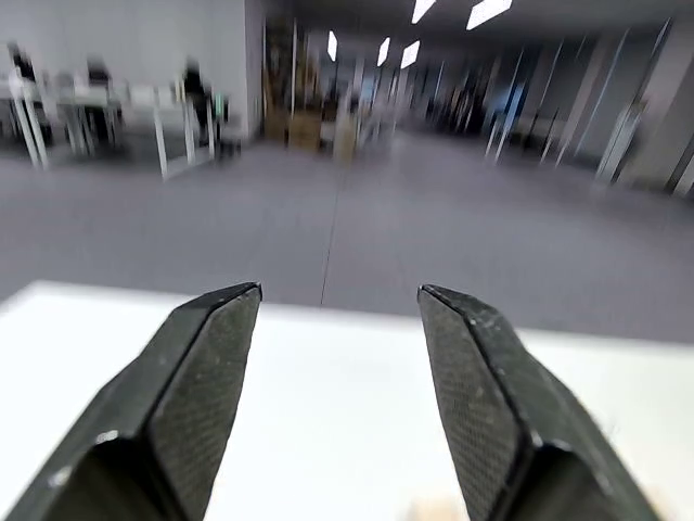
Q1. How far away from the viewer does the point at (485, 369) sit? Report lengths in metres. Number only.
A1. 0.060

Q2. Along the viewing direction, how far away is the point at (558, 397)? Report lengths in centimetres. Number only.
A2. 5.5

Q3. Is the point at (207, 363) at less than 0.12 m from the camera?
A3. yes

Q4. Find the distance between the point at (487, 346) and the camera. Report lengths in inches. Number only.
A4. 2.5

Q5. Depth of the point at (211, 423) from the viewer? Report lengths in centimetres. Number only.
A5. 6.8

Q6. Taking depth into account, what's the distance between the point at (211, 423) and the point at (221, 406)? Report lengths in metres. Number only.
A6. 0.005

